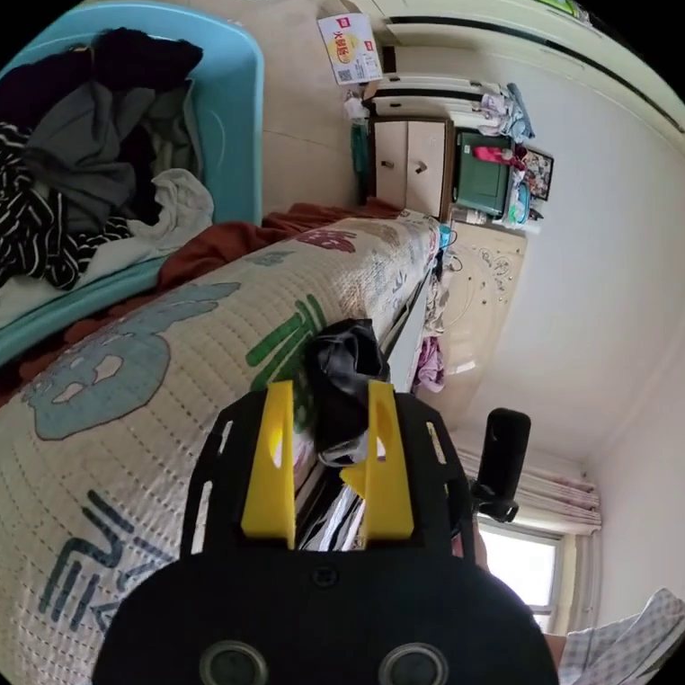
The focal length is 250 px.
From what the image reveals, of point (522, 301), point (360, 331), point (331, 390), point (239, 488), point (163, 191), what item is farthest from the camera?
point (522, 301)

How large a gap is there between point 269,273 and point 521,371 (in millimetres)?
2328

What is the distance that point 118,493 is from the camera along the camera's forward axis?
68 mm

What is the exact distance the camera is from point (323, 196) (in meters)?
0.992

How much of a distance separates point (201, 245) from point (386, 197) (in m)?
1.214

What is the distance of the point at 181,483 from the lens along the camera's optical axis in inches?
3.73

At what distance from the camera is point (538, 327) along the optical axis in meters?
1.640

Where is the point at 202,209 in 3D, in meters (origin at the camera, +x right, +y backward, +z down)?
(-0.223, -0.347, -0.225)

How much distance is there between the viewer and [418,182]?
1.098 metres

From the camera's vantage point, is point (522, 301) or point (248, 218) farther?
point (522, 301)

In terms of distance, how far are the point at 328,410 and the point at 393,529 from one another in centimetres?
13.7

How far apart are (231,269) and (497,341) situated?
6.950 ft

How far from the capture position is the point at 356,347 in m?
0.223

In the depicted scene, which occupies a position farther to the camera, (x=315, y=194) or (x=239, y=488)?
(x=315, y=194)

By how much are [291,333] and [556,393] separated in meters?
2.576

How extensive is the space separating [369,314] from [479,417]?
8.096ft

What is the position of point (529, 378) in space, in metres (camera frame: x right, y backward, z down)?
(1.641, -1.852, 0.256)

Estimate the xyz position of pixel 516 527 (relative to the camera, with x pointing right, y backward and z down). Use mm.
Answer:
(1677, -1603, 1647)

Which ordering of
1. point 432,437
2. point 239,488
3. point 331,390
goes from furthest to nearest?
point 331,390 → point 432,437 → point 239,488

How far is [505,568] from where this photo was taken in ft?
4.399

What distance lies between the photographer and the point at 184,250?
25.5 cm

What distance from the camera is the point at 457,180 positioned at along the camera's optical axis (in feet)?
3.898

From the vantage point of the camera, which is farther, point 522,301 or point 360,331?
point 522,301
